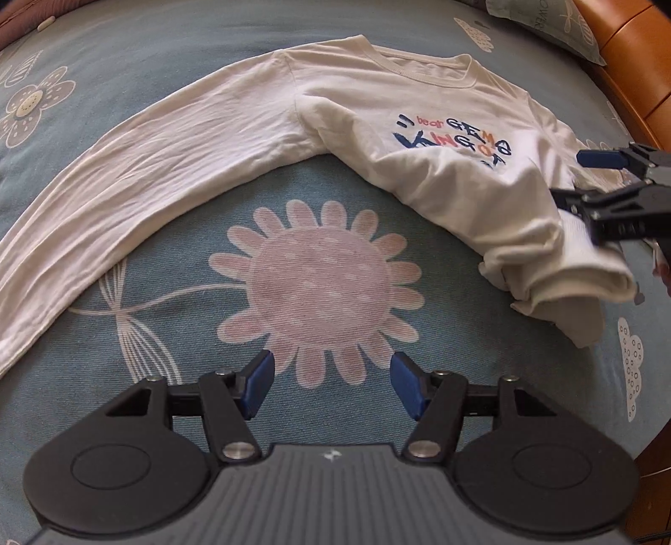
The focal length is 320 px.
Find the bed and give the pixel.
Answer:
(124, 45)

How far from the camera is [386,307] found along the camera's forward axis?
0.703 ft

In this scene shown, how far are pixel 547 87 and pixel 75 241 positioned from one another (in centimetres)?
73.5

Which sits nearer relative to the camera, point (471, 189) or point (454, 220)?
point (471, 189)

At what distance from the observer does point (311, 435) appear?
0.177 m

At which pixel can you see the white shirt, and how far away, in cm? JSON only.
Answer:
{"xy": [377, 137], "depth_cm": 24.5}

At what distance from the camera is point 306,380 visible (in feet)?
0.619

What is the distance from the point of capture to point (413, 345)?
0.682 ft

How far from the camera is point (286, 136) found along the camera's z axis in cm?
24.5

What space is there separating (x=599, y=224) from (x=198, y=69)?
0.392 m

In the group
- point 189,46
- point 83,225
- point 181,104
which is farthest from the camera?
point 189,46

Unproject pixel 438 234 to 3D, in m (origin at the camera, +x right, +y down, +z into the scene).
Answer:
(0.084, -0.031, 0.244)

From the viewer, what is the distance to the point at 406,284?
22.3 centimetres

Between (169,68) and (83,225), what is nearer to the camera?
(83,225)

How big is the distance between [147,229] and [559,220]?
29.9 cm

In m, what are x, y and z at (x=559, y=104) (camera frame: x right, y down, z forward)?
(0.413, -0.316, 0.408)

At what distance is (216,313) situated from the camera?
19.2 centimetres

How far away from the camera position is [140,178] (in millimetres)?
214

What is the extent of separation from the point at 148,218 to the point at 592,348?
1.378ft
